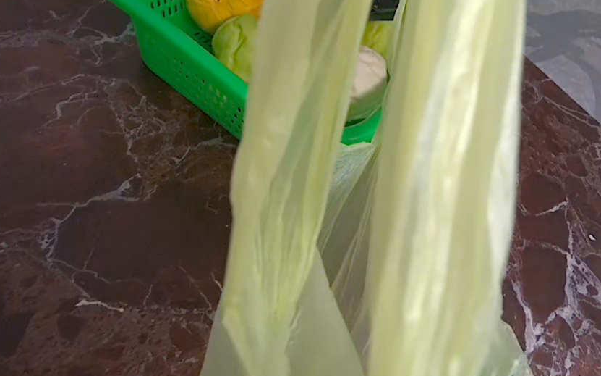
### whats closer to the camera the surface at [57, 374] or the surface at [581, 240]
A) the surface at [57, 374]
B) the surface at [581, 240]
A

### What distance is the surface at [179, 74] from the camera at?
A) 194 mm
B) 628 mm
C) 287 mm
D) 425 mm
D

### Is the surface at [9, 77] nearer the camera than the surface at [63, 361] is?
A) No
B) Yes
A

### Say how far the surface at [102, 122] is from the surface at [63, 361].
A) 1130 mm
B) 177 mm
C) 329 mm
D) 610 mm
B

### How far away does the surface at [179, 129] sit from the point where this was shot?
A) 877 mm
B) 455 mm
B

